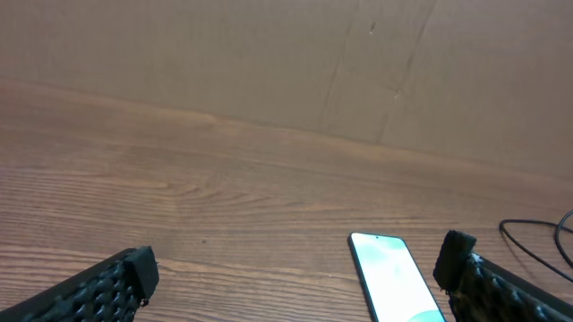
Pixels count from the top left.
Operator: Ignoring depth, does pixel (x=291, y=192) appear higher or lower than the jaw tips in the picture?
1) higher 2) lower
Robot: 1
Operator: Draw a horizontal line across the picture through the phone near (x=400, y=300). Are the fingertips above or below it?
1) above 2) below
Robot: 1
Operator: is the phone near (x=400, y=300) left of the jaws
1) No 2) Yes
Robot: 1
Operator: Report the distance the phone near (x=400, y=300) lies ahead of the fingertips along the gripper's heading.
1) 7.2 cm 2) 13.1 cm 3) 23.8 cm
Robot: 2
